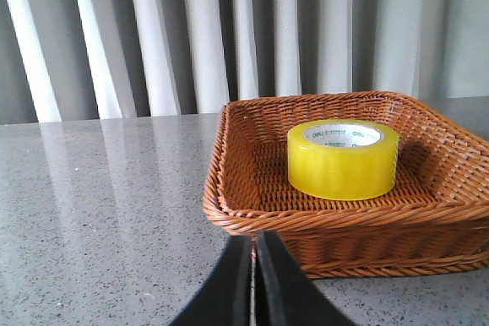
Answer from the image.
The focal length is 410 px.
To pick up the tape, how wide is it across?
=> 10.6 cm.
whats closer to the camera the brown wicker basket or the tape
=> The brown wicker basket.
